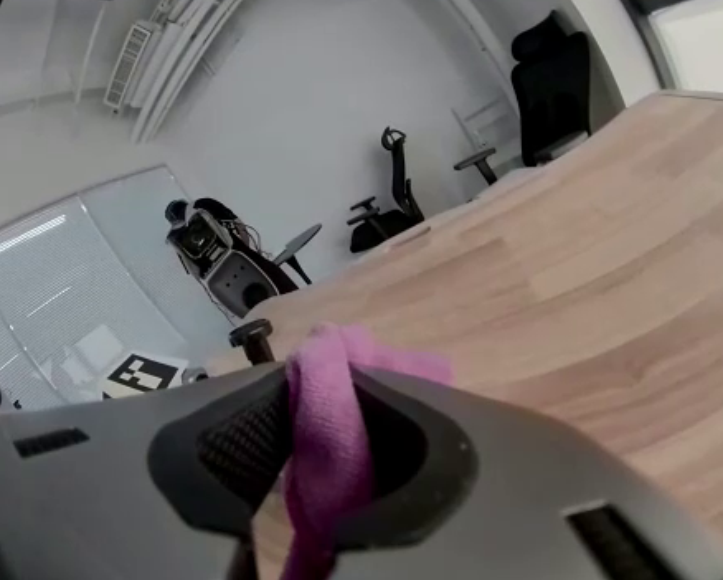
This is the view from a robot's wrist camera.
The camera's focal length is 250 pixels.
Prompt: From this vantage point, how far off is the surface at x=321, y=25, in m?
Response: 1.32 m

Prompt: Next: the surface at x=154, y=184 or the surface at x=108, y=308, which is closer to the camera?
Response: The surface at x=108, y=308

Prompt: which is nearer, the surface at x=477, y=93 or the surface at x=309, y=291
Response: The surface at x=309, y=291

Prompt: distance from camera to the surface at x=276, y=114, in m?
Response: 1.83 m

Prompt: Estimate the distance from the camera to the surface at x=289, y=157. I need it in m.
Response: 2.05 m

